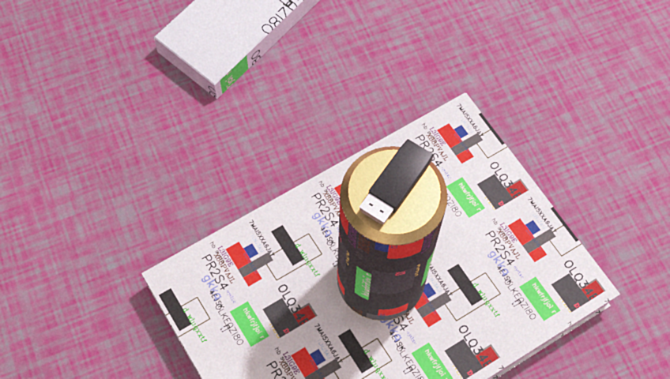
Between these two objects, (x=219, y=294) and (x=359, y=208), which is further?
(x=219, y=294)

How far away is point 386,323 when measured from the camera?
62.3 centimetres

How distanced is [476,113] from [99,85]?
0.841ft

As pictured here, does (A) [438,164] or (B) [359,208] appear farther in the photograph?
(A) [438,164]

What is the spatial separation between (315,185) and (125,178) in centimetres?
12.8

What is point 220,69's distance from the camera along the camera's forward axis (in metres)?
0.696

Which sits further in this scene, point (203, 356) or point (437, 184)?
point (203, 356)

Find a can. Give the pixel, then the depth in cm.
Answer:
(391,247), 50.8 cm

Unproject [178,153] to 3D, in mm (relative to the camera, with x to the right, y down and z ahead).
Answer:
(-104, -24, 693)

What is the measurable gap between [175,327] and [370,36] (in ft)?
0.819

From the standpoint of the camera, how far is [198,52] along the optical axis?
701 millimetres

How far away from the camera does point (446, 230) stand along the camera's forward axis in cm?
64.7

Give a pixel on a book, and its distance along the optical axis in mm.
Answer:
(463, 313), 626 mm

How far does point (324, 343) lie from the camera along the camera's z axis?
617 millimetres

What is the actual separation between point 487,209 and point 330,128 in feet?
0.400

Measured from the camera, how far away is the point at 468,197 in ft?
2.153

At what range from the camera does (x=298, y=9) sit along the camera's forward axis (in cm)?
72.2

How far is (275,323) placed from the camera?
62.2 centimetres

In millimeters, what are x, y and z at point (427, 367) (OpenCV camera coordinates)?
(54, 104, 612)
